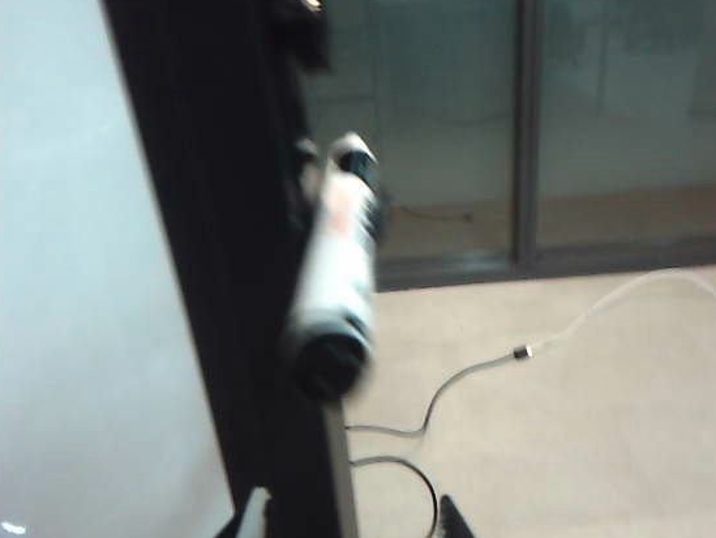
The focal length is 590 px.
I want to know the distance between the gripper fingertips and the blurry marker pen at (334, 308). about 3.4cm
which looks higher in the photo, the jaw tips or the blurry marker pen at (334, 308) the blurry marker pen at (334, 308)
